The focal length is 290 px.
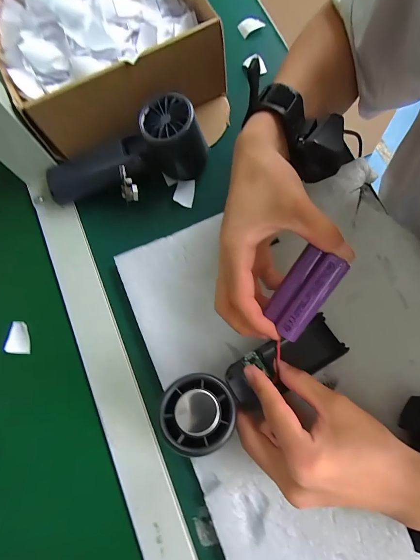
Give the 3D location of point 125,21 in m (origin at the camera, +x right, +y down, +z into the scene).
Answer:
(-0.078, -0.249, 0.329)

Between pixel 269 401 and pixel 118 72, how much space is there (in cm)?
30.7

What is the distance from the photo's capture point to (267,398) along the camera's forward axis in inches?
7.73

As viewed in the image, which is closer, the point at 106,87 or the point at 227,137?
the point at 106,87

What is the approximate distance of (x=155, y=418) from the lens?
0.250 meters

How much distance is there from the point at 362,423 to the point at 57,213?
34.8cm

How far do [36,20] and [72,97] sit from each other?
10.2 centimetres

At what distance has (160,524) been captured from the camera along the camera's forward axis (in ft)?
0.743

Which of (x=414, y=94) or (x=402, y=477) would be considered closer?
(x=402, y=477)

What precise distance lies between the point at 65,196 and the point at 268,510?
1.171 feet

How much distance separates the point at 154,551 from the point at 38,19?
0.490m

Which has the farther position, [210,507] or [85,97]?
[85,97]

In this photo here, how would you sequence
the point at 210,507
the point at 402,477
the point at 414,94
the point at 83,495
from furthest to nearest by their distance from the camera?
1. the point at 83,495
2. the point at 414,94
3. the point at 210,507
4. the point at 402,477

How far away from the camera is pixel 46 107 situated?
0.948ft

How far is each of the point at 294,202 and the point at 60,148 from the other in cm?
25.6

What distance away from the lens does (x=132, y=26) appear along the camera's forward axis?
32.9 cm

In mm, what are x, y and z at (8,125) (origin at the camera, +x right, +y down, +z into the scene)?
(-173, -130, 292)

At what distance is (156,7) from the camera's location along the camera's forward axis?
34.7cm

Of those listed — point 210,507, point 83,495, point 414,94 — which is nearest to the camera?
point 210,507

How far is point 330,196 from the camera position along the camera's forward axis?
0.303m

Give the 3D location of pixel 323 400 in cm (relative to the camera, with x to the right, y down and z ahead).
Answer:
(8.1, 8.6, 18.7)

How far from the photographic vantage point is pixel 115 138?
32.9 centimetres

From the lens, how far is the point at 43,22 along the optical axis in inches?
12.60
